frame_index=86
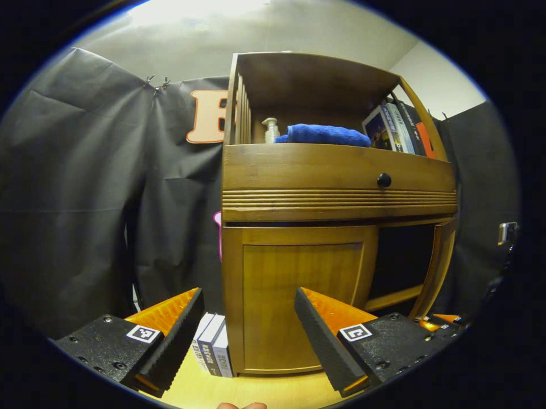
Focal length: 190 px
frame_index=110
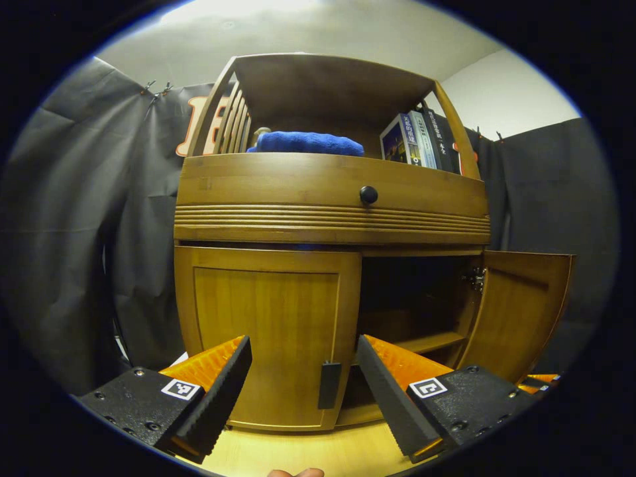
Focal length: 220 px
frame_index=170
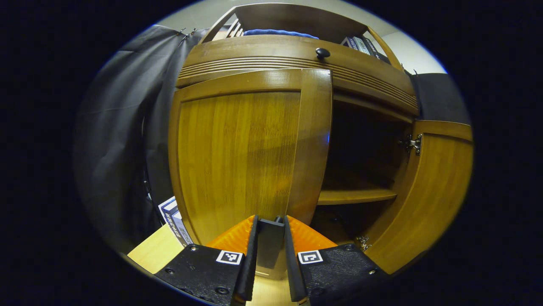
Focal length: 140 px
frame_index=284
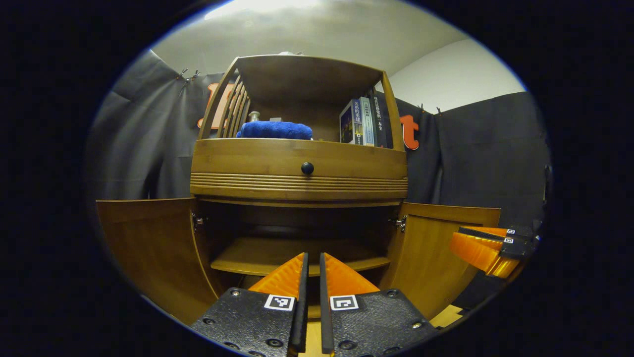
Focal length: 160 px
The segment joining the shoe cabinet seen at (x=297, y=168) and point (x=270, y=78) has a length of 50.2cm.
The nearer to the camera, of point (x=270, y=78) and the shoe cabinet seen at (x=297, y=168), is the shoe cabinet seen at (x=297, y=168).
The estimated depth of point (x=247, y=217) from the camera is 63.1cm.
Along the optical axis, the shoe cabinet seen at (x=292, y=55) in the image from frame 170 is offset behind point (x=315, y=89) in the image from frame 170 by 4.3cm.
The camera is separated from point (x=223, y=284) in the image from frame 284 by 31.9cm.
